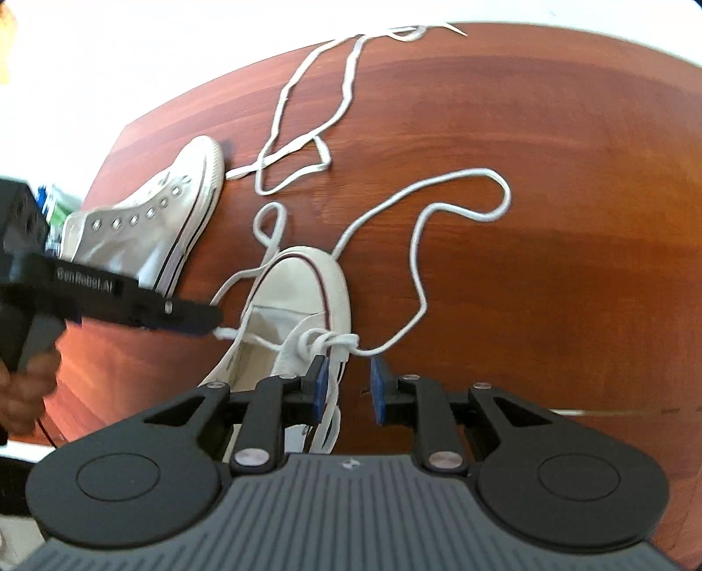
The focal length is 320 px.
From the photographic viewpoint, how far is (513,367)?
0.658ft

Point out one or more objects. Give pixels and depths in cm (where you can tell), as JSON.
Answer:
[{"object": "loose lace", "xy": [294, 145]}, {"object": "threaded lace", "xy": [437, 206]}, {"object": "wooden table", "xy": [527, 176], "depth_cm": 24.0}]

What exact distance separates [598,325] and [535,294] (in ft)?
0.183

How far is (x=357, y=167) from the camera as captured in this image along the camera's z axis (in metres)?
0.302

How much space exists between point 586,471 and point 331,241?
0.258 meters

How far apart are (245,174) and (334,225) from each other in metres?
0.147

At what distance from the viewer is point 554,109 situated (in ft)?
0.817

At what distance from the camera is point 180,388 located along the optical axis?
0.291 metres

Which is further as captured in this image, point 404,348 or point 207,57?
point 207,57

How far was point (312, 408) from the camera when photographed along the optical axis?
94 millimetres

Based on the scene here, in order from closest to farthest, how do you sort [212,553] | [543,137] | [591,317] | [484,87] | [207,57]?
[212,553]
[591,317]
[543,137]
[484,87]
[207,57]

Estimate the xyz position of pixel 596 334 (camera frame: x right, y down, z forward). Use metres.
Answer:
(0.177, 0.035, 0.184)

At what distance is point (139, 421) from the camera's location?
61mm

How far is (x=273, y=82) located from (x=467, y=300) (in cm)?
41.5

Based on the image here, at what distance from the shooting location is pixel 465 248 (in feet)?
0.789

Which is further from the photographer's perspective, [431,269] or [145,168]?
[145,168]

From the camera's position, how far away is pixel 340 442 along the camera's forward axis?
0.224 metres

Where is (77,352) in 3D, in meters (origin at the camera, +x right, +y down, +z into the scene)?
(-0.436, 0.110, 0.392)
